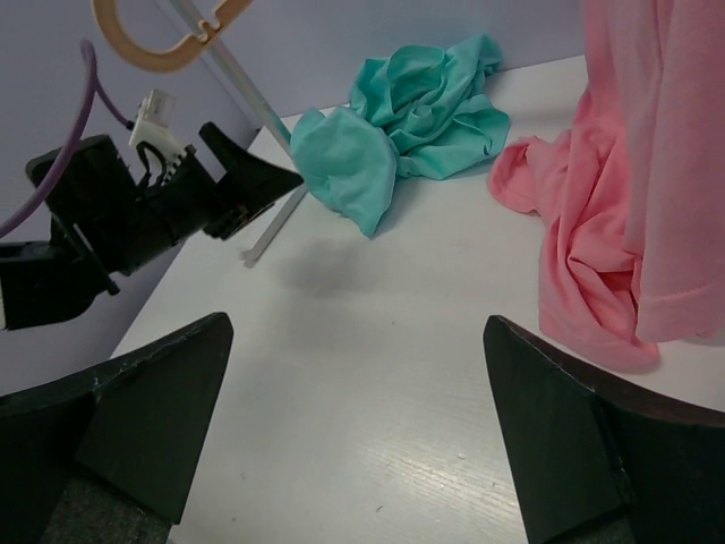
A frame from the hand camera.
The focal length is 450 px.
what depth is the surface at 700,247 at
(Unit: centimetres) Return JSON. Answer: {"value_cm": 17.4}
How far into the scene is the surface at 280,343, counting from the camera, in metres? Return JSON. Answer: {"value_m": 0.545}
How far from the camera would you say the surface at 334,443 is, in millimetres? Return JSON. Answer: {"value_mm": 430}
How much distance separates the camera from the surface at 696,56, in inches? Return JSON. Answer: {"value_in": 5.5}
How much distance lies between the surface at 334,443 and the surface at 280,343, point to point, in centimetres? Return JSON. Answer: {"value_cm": 15.8}
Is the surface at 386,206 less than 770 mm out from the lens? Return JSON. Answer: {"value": true}
